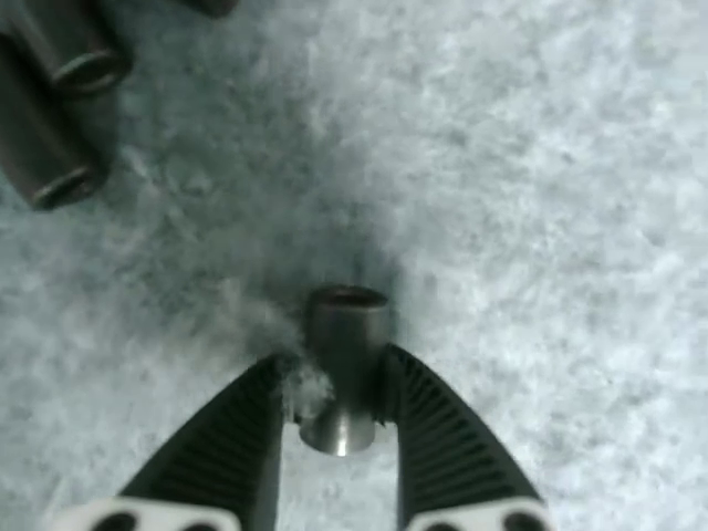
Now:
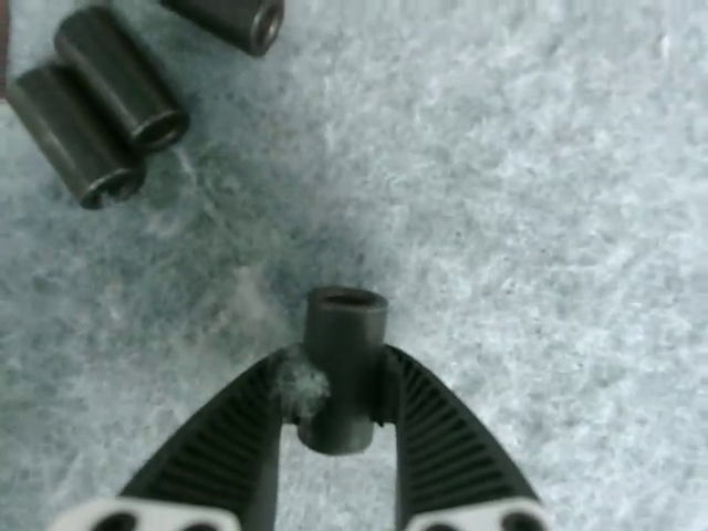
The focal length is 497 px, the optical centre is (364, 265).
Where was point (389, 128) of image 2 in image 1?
[392, 106]
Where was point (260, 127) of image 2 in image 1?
[230, 109]
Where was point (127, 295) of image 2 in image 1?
[94, 313]
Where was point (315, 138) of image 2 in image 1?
[299, 121]
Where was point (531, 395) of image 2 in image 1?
[552, 413]
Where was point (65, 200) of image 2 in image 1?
[11, 204]
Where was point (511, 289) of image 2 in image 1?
[535, 298]
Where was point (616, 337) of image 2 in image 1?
[655, 352]
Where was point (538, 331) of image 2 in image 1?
[563, 344]
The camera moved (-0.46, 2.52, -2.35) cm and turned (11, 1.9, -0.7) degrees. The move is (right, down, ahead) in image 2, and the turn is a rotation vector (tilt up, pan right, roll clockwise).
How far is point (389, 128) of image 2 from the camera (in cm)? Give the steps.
Match in image 1: (392, 106)
Lens distortion: small
Without the rotation = (392, 106) rotated by (-11, -1.9, 0.7) degrees = (376, 207)
Shift in y = 207 − 128 = 79 px
Pixels from centre = 207 − 265 = -58 px
Depth = (focal length × move down − pixels from centre × move ahead) / shift = (497 × 2.52 − (-58) × (-2.35)) / 79 = (1252.44 − 136.3) / 79 = 1116.14 / 79 = 14.1 cm
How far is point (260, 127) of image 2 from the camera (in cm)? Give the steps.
Match in image 1: (230, 109)
Lens distortion: small
Without the rotation = (230, 109) rotated by (-11, -1.9, 0.7) degrees = (219, 206)
Shift in y = 206 − 127 = 79 px
Pixels from centre = 206 − 265 = -59 px
Depth = (focal length × move down − pixels from centre × move ahead) / shift = (497 × 2.52 − (-59) × (-2.35)) / 79 = (1252.44 − 138.65) / 79 = 1113.79 / 79 = 14.1 cm
